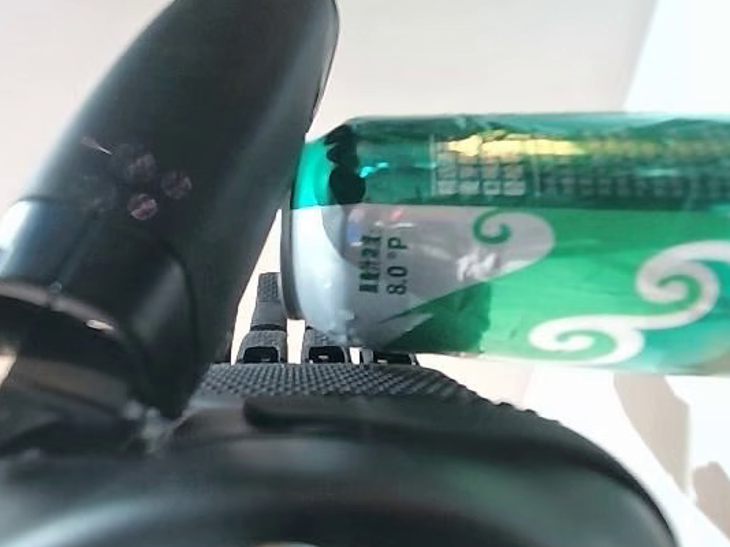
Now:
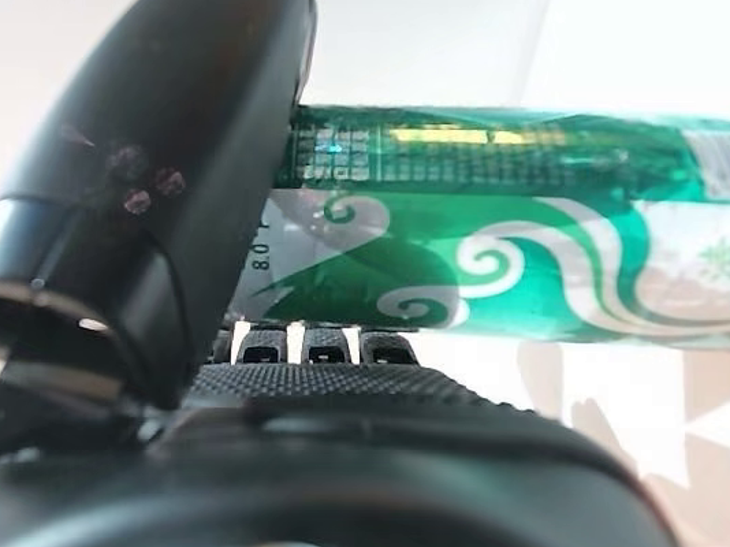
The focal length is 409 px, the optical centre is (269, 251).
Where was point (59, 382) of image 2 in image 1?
moved
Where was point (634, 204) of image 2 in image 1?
out of view
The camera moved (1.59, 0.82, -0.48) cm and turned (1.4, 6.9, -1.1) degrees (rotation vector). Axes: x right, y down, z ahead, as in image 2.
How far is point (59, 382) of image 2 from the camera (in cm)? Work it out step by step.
Match in image 1: it moved, so can't triangulate
Depth by eye ≈ 5.3 cm
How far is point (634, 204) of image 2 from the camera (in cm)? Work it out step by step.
Match in image 1: out of view, so can't triangulate
Depth by eye ≈ 8.1 cm
